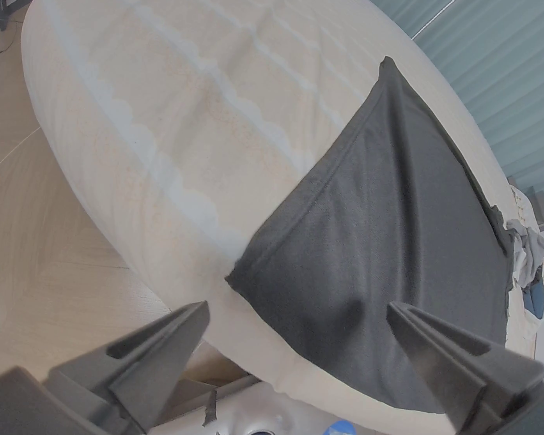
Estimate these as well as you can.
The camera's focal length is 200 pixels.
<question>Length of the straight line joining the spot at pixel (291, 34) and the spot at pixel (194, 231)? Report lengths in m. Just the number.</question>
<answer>0.250</answer>
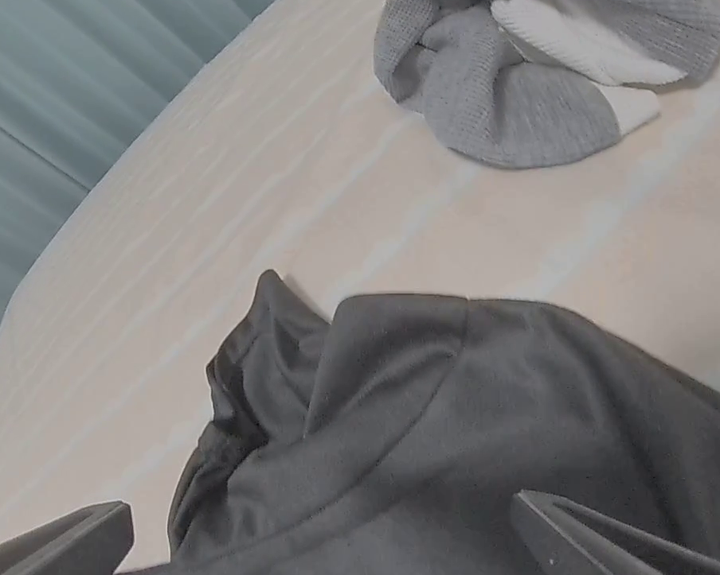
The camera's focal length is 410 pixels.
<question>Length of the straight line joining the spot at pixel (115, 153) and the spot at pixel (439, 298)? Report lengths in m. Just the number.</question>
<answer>1.419</answer>
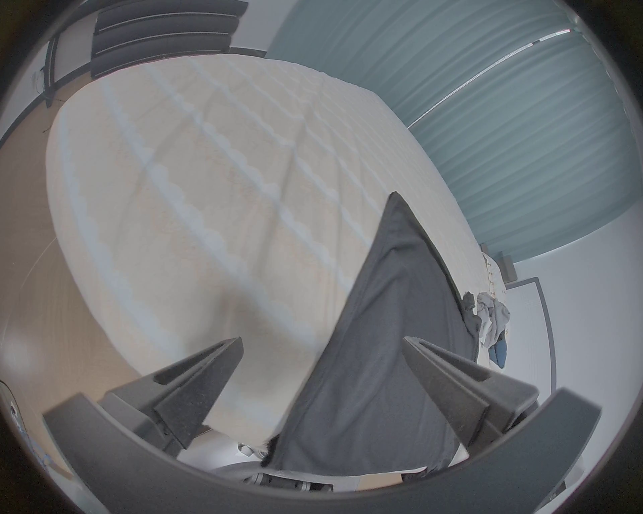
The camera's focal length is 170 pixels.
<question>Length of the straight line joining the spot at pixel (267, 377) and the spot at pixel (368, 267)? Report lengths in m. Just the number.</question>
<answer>0.166</answer>
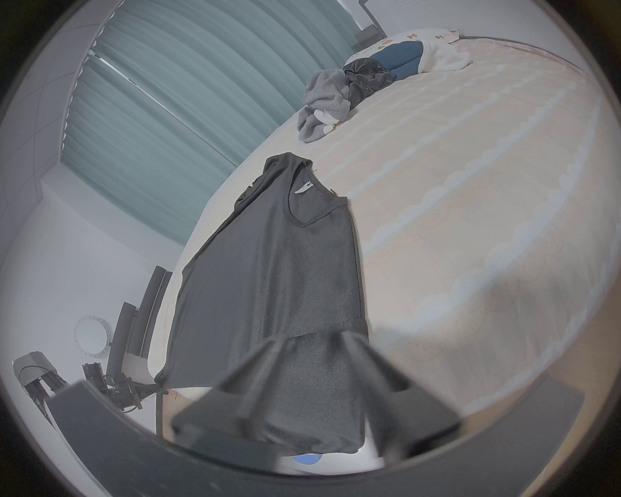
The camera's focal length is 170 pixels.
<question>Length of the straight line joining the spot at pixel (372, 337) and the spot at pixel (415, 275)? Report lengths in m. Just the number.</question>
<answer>0.055</answer>
